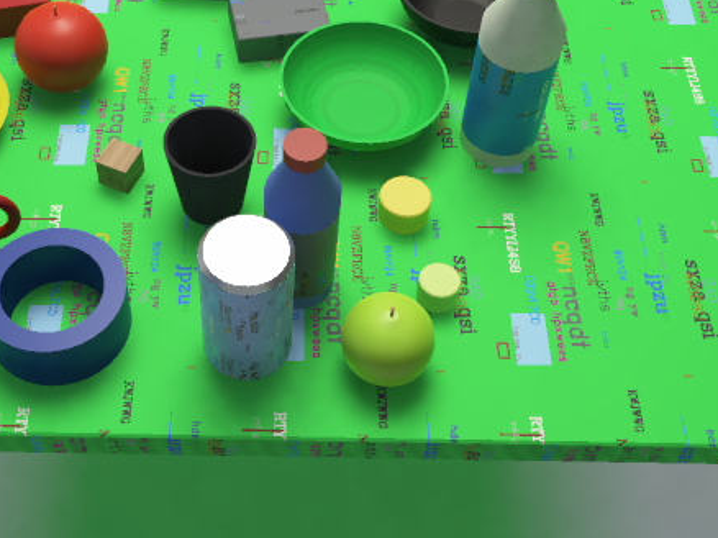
Q: camera to the spot at x=341, y=123 longer than camera to the can near x=246, y=296?
A: Yes
Q: At what distance from the camera does the block near x=120, y=166 appear? I need it in metres.
A: 0.95
Q: Which is closer to the camera if you compare the spot at x=638, y=153 and the spot at x=38, y=243?
A: spot at x=38, y=243
Q: between the spot at x=397, y=30 and the spot at x=282, y=341 which is further from camera
A: spot at x=397, y=30
Q: Work out how far the spot at x=305, y=74 is from the camera's viewpoint. I need it in metres.
A: 1.04
